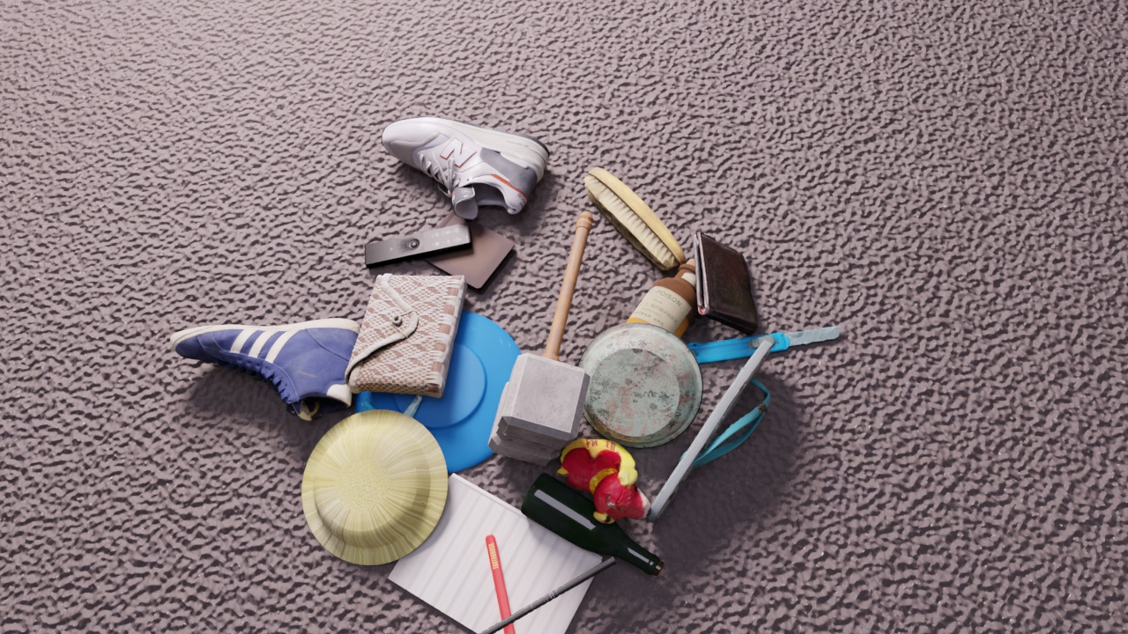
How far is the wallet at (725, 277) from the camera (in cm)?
104.5
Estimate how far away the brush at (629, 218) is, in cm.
110.5
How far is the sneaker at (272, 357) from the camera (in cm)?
101.9
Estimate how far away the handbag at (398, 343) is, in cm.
103.1
